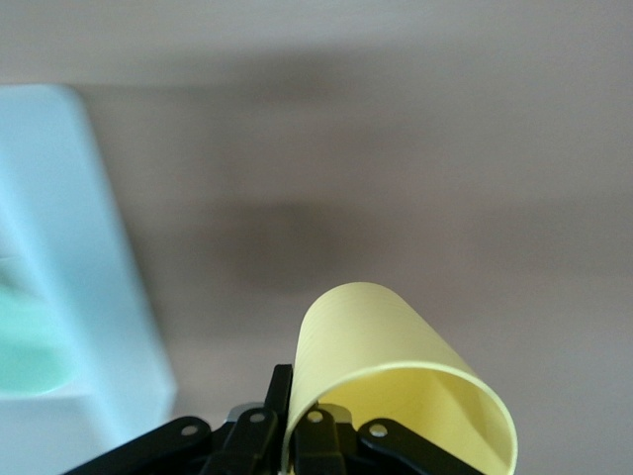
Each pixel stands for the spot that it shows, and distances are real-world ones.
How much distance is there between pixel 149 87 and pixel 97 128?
4.9 cm

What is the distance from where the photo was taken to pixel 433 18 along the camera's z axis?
0.746ft

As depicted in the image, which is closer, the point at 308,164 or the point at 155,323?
the point at 308,164

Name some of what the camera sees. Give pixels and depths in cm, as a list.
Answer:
- cup (396,346): 12.4 cm
- white bin (89,248): 30.4 cm

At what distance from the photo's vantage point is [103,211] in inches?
11.42

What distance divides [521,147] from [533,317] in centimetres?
17.2

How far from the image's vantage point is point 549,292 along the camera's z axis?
340 millimetres

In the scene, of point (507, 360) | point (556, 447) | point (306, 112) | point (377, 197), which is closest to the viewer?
point (306, 112)

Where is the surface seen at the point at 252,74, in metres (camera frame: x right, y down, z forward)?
(-0.043, -0.106, 0.243)

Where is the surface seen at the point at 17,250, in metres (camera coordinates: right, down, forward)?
(-0.242, 0.007, 0.304)

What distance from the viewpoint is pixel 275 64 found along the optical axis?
0.240 metres

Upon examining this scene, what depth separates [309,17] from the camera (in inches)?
8.92

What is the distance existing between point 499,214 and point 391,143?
0.349 ft

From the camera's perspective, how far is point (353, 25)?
0.229m

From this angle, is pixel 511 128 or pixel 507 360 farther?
pixel 507 360

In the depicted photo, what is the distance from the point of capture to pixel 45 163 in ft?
0.873

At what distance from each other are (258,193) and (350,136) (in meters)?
0.080

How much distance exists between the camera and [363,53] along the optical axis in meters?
0.237
